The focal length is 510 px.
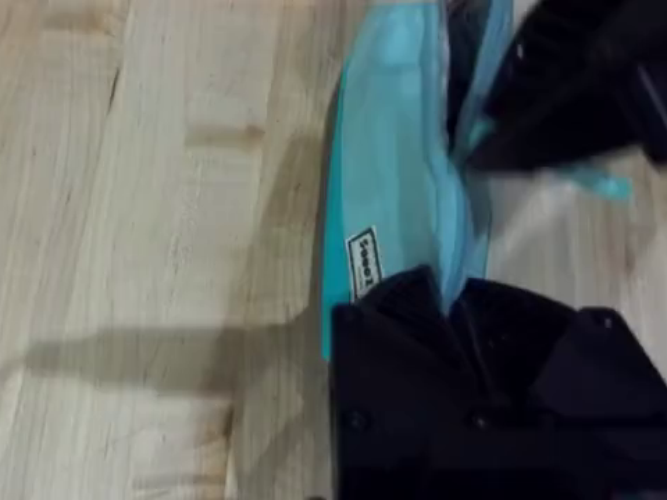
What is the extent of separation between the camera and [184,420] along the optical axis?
262 millimetres

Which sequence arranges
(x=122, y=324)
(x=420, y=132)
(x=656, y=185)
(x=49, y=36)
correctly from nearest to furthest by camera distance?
(x=420, y=132) < (x=122, y=324) < (x=49, y=36) < (x=656, y=185)

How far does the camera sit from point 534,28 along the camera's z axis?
0.180 metres

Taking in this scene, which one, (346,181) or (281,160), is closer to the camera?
(346,181)

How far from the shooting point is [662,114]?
0.124 metres

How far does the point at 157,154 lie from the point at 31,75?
8.8 cm

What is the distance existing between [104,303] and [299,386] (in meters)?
0.115

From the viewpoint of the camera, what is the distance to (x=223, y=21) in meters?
0.334

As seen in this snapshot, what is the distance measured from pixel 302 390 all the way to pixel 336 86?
0.647ft

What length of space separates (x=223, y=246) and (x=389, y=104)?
125 millimetres

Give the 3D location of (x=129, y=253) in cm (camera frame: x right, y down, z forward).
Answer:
(-11.4, 0.2, 28.0)

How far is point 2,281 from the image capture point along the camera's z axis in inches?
10.32

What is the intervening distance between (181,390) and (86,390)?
4.7 cm

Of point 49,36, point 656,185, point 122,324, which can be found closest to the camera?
point 122,324

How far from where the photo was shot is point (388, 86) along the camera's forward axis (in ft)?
0.774

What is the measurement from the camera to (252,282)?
0.952 feet

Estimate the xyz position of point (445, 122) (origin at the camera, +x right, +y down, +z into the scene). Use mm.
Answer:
(46, -53, 212)

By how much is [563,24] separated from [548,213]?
0.639 feet

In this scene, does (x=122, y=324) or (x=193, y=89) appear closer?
(x=122, y=324)

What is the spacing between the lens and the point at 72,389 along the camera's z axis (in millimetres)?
255

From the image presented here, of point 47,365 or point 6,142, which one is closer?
point 47,365

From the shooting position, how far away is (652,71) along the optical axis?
121 millimetres

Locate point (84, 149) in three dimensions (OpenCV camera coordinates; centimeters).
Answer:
(-14.5, -5.8, 29.1)
